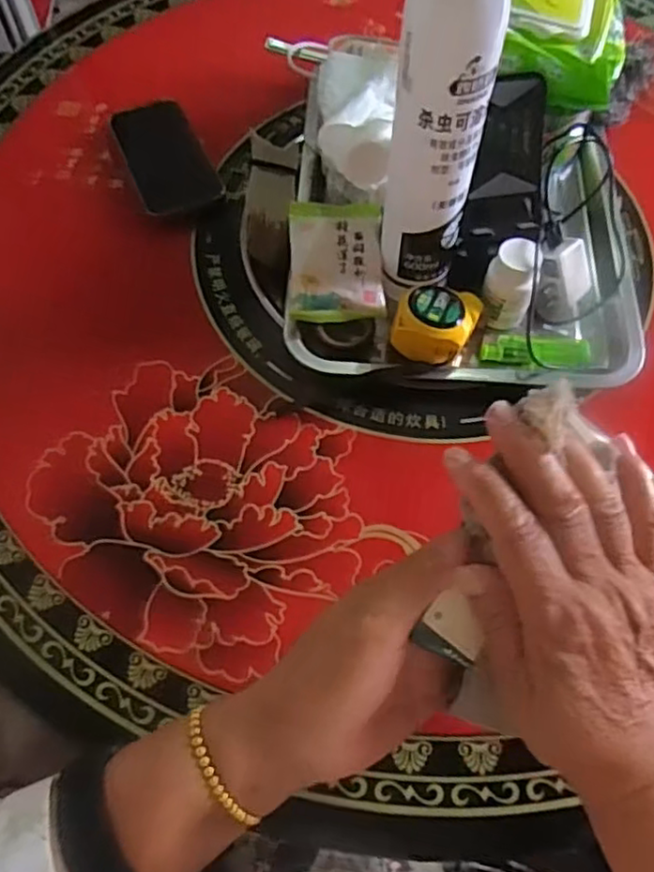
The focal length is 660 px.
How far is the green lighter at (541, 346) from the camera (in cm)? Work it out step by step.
Edges: (480, 347), (590, 354)
True size ≈ 8.9 cm
Apparent size = √((590 − 480)² + (354 − 347)²) = 110 px
Distance = focal length × true size / apparent size = 660 × 8.9 / 110 = 53.4 cm
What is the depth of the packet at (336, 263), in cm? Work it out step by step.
Edges: (336, 205), (336, 323)
True size ≈ 9.5 cm
Apparent size = 323 − 205 = 118 px
Distance = focal length × true size / apparent size = 660 × 9.5 / 118 = 53.1 cm
